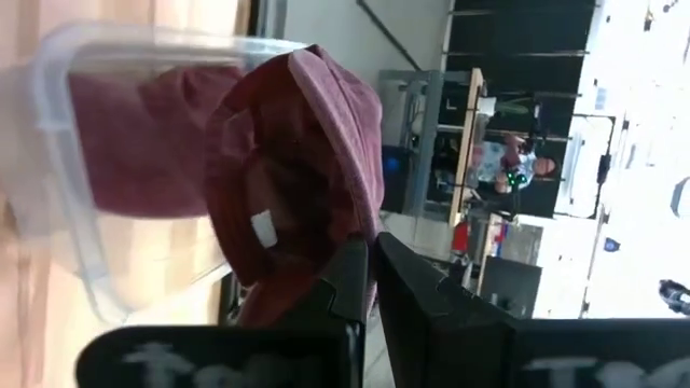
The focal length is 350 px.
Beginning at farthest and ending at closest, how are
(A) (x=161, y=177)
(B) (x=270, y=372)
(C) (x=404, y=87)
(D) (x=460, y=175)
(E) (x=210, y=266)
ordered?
(C) (x=404, y=87)
(D) (x=460, y=175)
(E) (x=210, y=266)
(A) (x=161, y=177)
(B) (x=270, y=372)

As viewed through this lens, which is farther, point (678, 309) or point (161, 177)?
point (678, 309)

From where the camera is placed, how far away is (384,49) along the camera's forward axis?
117.64 inches

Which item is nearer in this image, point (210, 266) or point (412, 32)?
point (210, 266)

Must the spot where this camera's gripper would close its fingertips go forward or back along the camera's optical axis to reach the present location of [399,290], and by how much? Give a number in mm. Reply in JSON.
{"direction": "back", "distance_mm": 32}

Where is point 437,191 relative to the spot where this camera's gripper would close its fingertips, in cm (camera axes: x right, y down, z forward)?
(77.8, -2.5, 284.8)

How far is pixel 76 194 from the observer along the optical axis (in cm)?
20.1

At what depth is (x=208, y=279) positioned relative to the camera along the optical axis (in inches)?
18.73

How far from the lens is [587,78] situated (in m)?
3.813

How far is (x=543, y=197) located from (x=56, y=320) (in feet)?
15.022

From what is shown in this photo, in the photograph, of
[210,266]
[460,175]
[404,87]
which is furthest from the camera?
[404,87]

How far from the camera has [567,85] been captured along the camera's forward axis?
3910 mm

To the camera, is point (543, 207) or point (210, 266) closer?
point (210, 266)

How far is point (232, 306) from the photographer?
1.696ft

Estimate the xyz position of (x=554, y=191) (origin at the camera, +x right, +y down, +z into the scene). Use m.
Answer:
(2.437, -0.009, 4.014)

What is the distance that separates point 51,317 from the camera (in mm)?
314

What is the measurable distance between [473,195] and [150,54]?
10.585 ft

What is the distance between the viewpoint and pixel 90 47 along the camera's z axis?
0.196m

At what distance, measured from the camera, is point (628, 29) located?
3661 mm

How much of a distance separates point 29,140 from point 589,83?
15.571 feet

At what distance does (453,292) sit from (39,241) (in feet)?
1.192

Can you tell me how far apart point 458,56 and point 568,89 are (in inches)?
51.62

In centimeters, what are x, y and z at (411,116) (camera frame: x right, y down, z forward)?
(60.2, -67.1, 312.2)

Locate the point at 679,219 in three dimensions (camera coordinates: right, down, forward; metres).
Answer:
(3.320, 0.270, 3.422)

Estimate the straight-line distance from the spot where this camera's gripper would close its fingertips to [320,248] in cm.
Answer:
3.5

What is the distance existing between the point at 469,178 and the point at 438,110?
0.617m

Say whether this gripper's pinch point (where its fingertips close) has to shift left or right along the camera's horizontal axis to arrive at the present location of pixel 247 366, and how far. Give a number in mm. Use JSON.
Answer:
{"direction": "left", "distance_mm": 20}
